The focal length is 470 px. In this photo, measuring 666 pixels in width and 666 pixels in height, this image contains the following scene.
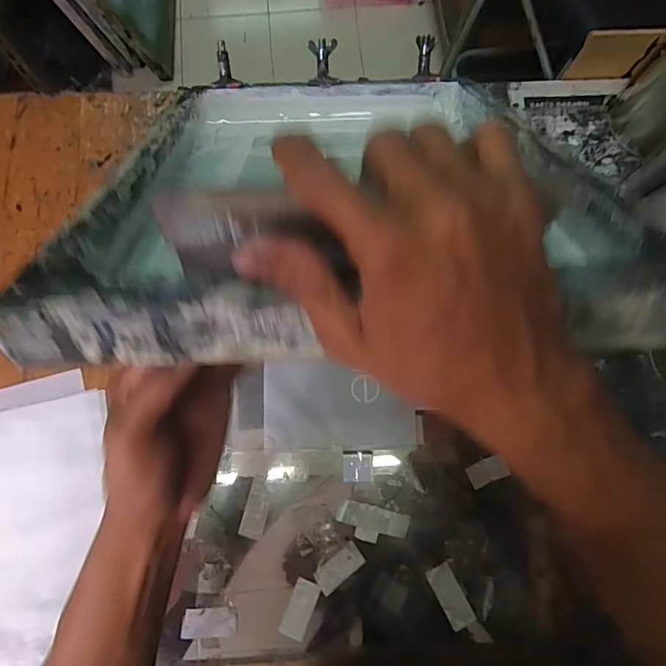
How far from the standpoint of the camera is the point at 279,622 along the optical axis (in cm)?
48.8

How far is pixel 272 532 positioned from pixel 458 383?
395 millimetres

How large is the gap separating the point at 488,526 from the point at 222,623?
0.30m

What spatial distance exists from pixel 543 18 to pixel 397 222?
0.96 meters

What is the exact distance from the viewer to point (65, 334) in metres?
0.22

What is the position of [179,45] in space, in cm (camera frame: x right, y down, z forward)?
(-56.0, -104.9, 171.0)

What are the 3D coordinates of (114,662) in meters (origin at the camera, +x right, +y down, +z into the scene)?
(-0.131, 0.197, 0.281)

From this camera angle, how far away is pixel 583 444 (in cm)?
19.3

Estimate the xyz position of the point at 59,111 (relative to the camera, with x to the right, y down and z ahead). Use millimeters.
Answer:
(-357, -289, 612)

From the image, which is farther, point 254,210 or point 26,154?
point 26,154

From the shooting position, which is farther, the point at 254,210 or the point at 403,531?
the point at 403,531

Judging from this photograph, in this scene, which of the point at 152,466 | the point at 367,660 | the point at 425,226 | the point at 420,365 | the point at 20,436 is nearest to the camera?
the point at 425,226

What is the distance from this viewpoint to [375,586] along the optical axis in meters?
0.50

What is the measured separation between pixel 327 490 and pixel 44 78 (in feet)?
5.37

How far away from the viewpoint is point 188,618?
0.48 metres

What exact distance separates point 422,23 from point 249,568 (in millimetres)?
1808

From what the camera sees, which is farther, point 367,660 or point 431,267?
point 367,660

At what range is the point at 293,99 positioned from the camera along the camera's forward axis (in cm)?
55.1

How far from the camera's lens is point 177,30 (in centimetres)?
170.9

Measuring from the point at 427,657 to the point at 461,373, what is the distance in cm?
43.1

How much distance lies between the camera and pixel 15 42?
4.380ft

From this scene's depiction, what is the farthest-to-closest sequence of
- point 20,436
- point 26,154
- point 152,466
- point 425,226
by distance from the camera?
point 26,154, point 20,436, point 152,466, point 425,226

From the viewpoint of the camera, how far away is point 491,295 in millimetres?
172
